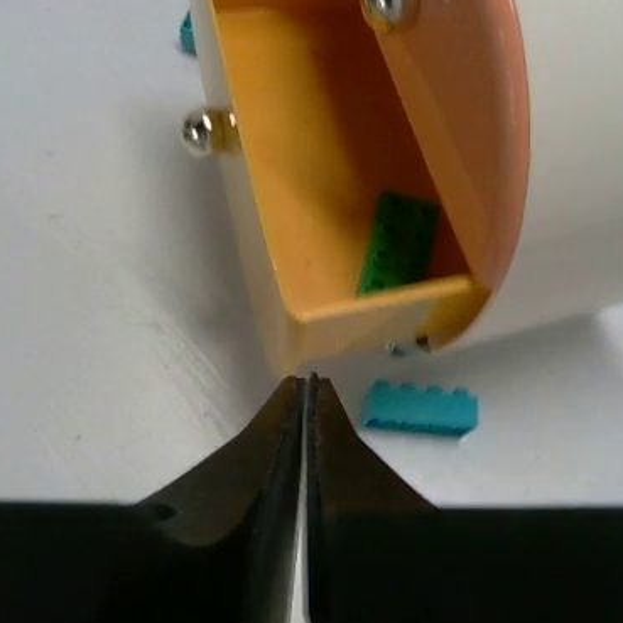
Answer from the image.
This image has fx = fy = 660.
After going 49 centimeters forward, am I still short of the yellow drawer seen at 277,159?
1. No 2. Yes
1. No
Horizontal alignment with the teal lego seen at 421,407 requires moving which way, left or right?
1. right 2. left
1. right
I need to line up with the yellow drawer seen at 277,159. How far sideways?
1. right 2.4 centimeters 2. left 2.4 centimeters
2. left 2.4 centimeters
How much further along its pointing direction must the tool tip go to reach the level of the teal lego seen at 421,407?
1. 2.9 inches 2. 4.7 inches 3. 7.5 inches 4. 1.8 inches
2. 4.7 inches
